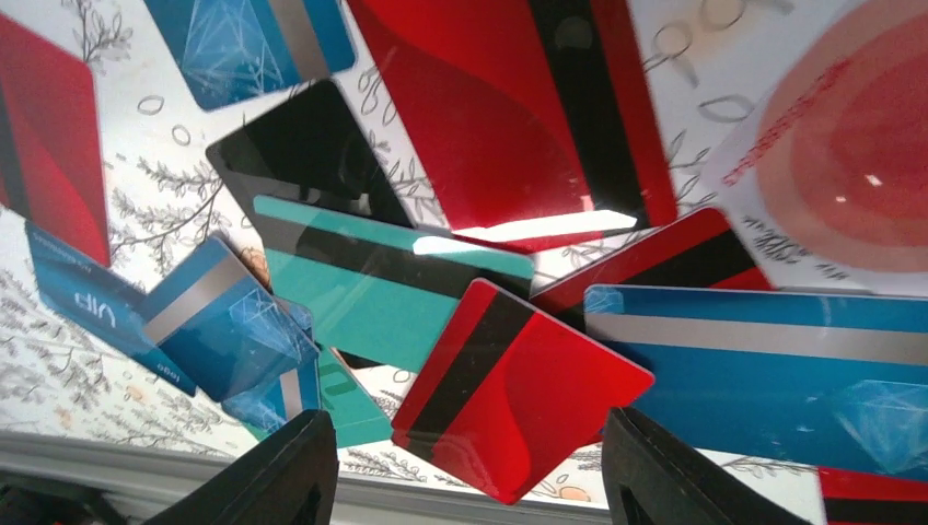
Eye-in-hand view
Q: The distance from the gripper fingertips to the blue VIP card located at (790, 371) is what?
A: 0.078 m
